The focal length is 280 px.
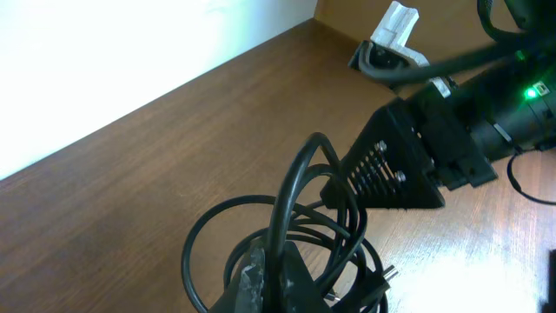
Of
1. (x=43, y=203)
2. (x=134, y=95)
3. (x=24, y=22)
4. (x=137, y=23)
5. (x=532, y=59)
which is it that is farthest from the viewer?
(x=134, y=95)

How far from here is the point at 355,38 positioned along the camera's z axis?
2.838 feet

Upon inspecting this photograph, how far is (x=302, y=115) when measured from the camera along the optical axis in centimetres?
60.1

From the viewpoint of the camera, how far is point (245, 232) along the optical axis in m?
0.42

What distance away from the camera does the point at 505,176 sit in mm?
594

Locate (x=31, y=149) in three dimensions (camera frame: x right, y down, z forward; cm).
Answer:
(-36.4, -1.2, 41.2)

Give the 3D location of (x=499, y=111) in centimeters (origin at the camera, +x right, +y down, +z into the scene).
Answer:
(13.0, -2.7, 16.5)

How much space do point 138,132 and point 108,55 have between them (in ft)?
0.44

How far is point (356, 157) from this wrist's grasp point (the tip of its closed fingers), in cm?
11.6

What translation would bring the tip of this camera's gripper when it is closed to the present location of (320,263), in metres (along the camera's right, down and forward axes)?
(0.061, 0.119, 0.311)

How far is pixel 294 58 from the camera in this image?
2.421ft

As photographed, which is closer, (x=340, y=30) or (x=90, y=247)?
(x=90, y=247)

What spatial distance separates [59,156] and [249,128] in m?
0.32

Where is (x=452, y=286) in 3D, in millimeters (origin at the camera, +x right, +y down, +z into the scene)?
(261, 194, 419)

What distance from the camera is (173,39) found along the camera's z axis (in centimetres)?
50.9

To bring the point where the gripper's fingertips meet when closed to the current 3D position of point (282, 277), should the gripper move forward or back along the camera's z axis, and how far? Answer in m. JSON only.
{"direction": "back", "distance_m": 0.026}

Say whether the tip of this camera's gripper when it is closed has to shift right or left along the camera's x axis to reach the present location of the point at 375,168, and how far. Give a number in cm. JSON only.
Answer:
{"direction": "right", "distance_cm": 6.4}

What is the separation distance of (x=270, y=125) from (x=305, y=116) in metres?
0.08

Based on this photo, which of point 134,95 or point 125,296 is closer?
point 125,296

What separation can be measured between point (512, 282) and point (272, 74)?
599 millimetres

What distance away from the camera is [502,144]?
0.17 meters

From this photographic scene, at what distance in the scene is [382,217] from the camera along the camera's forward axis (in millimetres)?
474

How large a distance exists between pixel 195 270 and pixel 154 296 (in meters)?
0.06

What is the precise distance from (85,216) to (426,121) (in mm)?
434

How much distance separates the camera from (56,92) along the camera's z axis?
0.40 meters

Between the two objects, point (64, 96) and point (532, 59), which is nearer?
point (532, 59)

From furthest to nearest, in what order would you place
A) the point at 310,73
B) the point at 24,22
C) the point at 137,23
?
1. the point at 310,73
2. the point at 137,23
3. the point at 24,22
